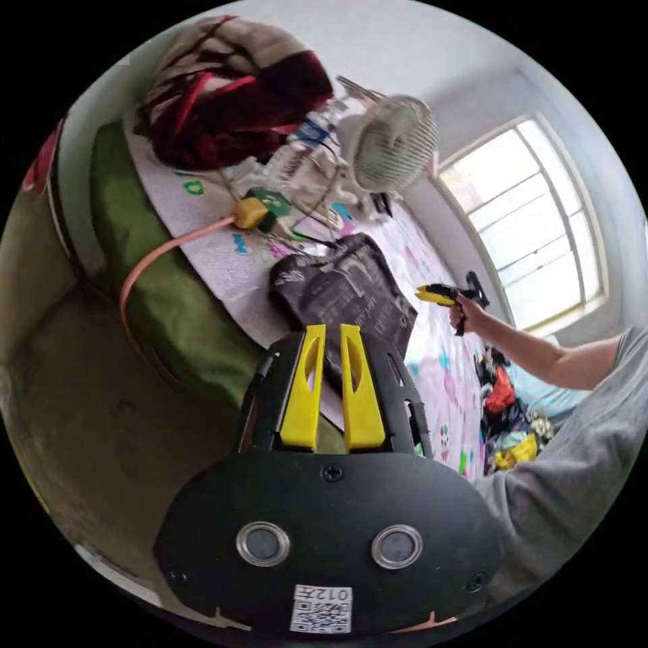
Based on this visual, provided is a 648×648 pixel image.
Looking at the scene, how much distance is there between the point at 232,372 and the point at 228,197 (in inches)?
12.13

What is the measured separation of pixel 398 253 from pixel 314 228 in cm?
50.1

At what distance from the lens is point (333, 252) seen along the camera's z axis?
0.373m

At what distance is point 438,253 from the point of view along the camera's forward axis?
170.5 cm

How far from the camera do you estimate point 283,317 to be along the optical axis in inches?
10.18

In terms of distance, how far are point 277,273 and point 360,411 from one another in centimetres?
22.5

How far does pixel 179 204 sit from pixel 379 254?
1.572 ft

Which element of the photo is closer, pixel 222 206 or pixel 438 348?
pixel 222 206

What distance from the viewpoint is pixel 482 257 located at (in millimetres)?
1571

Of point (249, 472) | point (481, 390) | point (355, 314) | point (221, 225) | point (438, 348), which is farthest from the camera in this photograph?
point (481, 390)

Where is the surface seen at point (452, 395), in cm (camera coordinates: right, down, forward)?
(48.3, 24.9, 60.2)

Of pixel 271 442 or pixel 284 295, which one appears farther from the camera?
pixel 284 295

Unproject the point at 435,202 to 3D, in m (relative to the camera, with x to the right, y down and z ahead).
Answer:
(1.169, -1.347, 1.543)

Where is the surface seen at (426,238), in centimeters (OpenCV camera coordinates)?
(96.3, -86.7, 154.6)

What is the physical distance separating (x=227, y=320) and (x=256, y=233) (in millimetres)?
169

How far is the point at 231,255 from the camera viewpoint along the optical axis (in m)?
0.240

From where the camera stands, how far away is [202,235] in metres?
0.215

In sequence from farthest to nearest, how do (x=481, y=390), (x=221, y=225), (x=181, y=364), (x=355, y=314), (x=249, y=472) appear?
(x=481, y=390)
(x=355, y=314)
(x=221, y=225)
(x=181, y=364)
(x=249, y=472)

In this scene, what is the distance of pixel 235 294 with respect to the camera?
0.225 m

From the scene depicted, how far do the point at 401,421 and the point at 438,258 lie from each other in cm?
193.0

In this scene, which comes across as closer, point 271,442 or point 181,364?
point 271,442

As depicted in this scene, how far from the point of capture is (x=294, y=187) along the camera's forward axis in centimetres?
41.1

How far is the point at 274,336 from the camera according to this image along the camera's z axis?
0.787 feet
